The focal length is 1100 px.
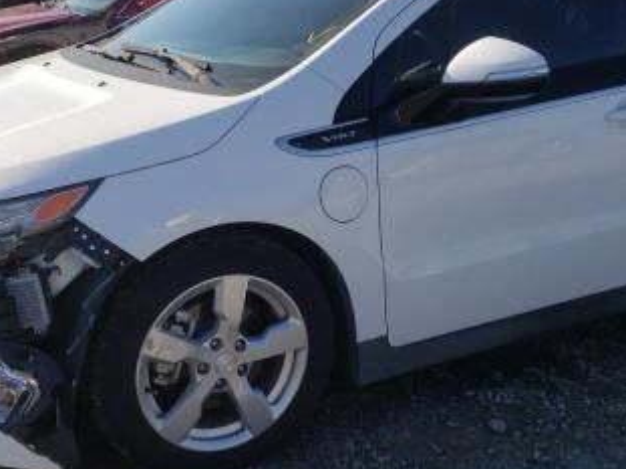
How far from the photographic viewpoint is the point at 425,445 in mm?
3599

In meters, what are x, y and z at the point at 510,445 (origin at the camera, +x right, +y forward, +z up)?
(0.64, 3.58, -0.69)

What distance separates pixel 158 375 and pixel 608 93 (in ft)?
6.01

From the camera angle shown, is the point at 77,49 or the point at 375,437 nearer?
the point at 375,437

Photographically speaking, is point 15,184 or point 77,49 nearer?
point 15,184

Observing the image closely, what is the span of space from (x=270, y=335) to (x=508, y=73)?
1087mm

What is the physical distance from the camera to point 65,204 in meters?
3.06

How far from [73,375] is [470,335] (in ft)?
4.44

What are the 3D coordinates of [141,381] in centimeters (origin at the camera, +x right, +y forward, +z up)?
(-49, 321, -42)

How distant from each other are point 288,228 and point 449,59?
2.70 ft

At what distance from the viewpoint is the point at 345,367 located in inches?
141

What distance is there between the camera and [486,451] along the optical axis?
355 cm

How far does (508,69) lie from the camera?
3.39 meters

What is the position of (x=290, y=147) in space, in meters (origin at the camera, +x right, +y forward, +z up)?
(-0.07, 3.32, 0.26)

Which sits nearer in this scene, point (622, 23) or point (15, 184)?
point (15, 184)

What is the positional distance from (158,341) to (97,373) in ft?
0.63

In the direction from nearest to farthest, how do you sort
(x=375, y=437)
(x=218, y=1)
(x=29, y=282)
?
(x=29, y=282) < (x=375, y=437) < (x=218, y=1)

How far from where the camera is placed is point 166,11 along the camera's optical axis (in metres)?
4.55

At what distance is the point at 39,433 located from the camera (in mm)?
3068

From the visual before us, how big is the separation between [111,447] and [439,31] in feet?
5.58

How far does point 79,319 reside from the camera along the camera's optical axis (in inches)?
121

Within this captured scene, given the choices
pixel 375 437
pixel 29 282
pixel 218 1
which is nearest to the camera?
pixel 29 282

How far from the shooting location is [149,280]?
314 centimetres
